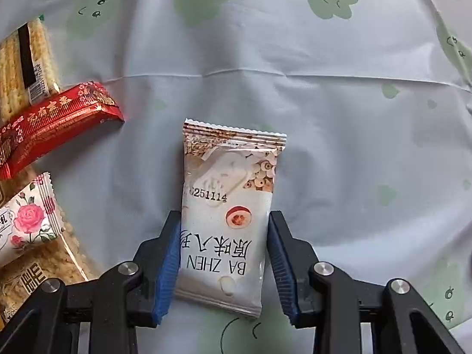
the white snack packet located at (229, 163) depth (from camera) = 11.8 centimetres
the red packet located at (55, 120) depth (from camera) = 11.4 centimetres
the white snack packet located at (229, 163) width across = 3.8 centimetres
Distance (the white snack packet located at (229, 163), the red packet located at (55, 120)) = 9.1 centimetres
